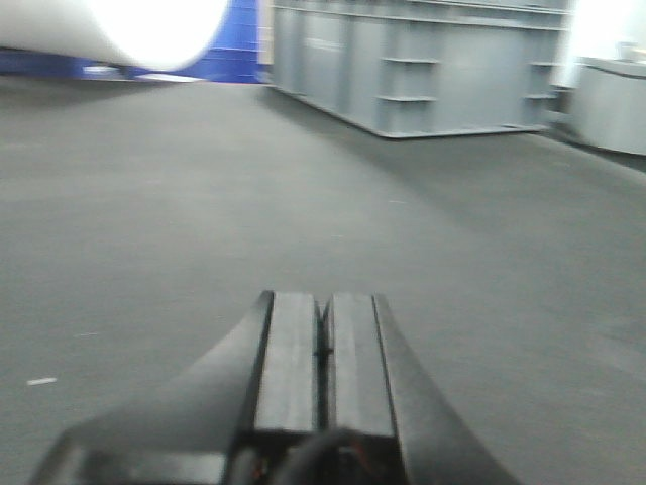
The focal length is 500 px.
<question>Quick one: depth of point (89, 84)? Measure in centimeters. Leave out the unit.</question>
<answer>116.1</answer>
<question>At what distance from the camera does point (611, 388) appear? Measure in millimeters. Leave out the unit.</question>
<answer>321</answer>
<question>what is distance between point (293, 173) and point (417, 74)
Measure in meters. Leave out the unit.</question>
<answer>0.330</answer>
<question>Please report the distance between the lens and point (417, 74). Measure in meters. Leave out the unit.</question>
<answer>0.854</answer>
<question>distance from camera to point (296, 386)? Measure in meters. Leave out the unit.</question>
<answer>0.075</answer>
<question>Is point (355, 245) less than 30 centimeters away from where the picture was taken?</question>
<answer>No.</answer>
